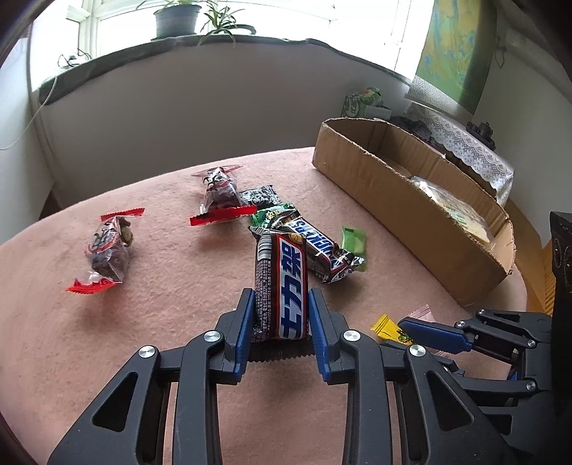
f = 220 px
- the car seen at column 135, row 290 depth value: not in frame
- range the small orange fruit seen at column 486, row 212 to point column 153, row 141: not found
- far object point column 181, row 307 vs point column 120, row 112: point column 120, row 112
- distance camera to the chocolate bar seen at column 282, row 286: 11 cm
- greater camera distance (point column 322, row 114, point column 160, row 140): point column 322, row 114
